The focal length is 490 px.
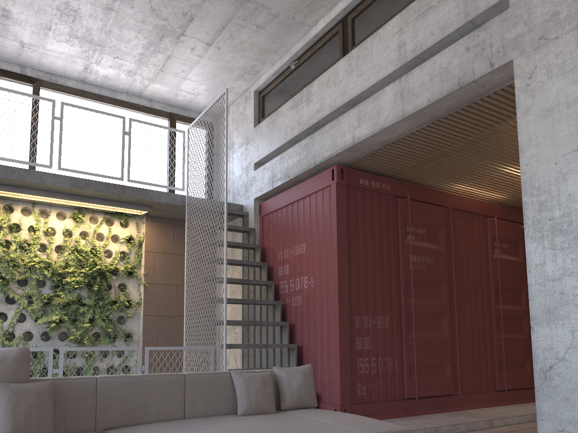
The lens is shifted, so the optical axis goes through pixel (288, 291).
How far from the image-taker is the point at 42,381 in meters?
3.14

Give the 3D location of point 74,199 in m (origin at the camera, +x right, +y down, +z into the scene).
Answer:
(-2.93, -1.25, 6.75)

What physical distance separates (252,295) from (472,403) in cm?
351

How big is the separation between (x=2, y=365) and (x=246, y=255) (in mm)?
4962

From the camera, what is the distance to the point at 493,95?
4.51 metres

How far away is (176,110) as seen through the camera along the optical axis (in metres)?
8.50

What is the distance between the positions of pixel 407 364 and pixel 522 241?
10.9ft

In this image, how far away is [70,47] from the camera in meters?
6.81

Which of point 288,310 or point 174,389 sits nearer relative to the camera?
point 174,389

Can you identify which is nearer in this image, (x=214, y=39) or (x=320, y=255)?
(x=320, y=255)

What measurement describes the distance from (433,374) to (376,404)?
1.07 m

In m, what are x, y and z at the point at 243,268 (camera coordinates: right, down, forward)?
(-0.71, -0.35, 7.73)

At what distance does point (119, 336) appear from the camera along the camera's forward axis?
24.9ft

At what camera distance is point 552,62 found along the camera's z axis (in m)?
3.67

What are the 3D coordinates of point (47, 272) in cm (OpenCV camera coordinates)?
(-338, -27, 692)

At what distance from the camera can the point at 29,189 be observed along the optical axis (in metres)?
6.46

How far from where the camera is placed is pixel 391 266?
6.41 m

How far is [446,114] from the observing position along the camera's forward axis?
4.87m

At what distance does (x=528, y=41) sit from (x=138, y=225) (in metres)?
5.96

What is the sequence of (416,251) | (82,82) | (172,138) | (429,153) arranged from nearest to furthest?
(429,153) < (416,251) < (82,82) < (172,138)

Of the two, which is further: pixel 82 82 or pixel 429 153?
pixel 82 82

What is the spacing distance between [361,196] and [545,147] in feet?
9.03

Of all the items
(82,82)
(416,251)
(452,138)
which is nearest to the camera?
(452,138)
